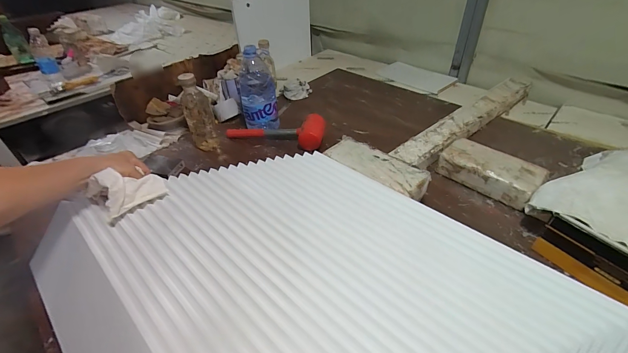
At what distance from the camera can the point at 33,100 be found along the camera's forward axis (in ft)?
4.354

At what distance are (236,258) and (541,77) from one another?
4.142ft

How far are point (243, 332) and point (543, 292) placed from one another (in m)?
0.398

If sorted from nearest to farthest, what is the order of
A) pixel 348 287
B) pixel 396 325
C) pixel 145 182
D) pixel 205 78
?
1. pixel 396 325
2. pixel 348 287
3. pixel 145 182
4. pixel 205 78

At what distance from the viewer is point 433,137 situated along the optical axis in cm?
80.1

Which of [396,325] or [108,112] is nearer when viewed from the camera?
[396,325]

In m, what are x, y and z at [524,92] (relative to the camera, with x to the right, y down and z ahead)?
(0.737, -0.295, 1.052)

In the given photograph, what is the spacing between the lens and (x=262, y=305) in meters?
0.399

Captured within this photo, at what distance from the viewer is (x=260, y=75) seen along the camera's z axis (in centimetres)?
83.1

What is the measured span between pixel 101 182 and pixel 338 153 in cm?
43.9

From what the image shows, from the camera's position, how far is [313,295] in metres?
0.409

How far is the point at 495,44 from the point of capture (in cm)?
109.9

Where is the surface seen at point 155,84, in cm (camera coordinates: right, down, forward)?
(-58.9, -34.1, 111.4)

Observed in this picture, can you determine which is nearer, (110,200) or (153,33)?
(110,200)

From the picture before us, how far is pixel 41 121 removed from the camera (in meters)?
1.383

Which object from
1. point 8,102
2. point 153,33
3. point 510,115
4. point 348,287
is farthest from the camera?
point 153,33

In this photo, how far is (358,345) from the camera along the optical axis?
361mm

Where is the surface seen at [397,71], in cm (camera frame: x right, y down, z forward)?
(34.7, -43.9, 125.0)

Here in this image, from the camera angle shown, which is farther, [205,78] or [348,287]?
[205,78]

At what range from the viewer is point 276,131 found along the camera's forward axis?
2.883ft

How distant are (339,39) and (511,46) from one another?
762mm

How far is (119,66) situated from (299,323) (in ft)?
5.477

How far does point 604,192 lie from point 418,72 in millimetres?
792
